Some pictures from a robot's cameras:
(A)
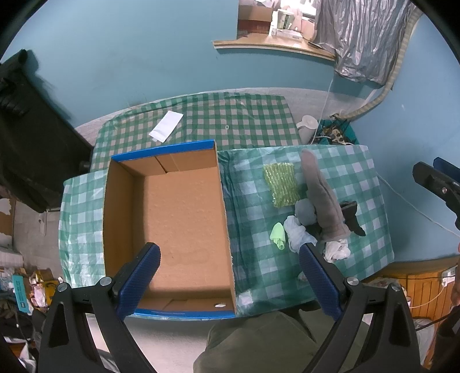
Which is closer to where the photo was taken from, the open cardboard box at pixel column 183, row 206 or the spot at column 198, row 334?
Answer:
the open cardboard box at pixel column 183, row 206
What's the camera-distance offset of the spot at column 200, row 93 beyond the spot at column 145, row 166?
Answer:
51.6 cm
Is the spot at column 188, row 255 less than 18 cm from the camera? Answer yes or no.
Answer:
no
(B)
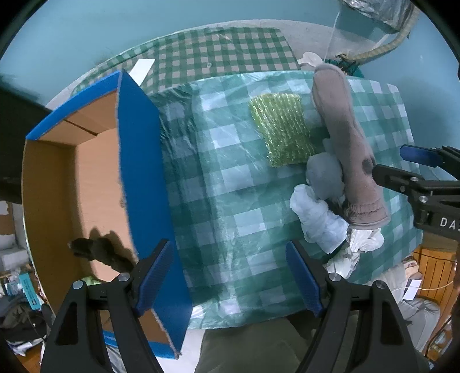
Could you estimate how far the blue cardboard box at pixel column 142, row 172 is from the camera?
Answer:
15.9 cm
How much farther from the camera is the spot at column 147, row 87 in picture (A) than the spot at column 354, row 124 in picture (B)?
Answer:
60.8 cm
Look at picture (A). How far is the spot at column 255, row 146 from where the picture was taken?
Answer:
81.4 cm
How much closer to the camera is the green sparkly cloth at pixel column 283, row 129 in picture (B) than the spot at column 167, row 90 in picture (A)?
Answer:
59.9 cm
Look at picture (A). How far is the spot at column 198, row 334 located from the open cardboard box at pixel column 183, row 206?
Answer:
55.8 cm
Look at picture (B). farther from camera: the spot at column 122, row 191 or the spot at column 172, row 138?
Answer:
the spot at column 172, row 138
